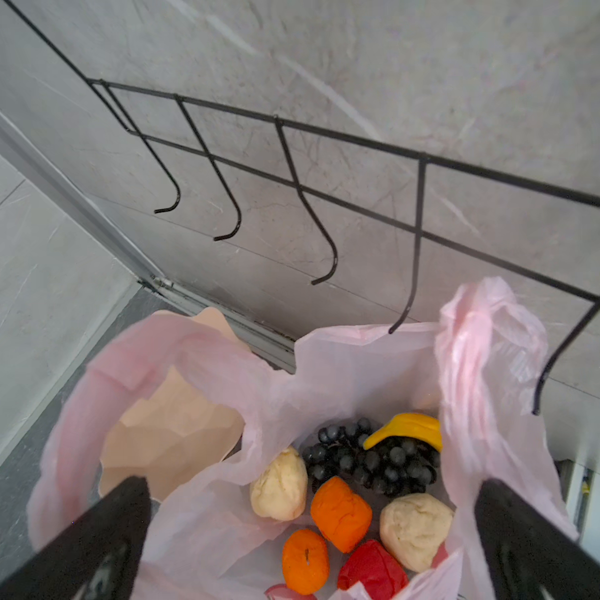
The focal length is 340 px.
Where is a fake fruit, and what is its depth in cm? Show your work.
Location: (348, 499)
Edges: (322, 533), (358, 495)
Size in the image = √((358 - 322)² + (533 - 495)²) = 52 px
Real size ≈ 5.3 cm
Depth = focal length · real size / size in the image = 340 · 5.3 / 52 = 34.7 cm
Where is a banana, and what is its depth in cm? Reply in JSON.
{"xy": [407, 426], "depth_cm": 37.8}
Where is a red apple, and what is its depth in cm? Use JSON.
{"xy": [372, 573], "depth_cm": 33.5}
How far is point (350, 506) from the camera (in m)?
0.36
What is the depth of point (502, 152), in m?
0.14
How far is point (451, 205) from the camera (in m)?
0.18
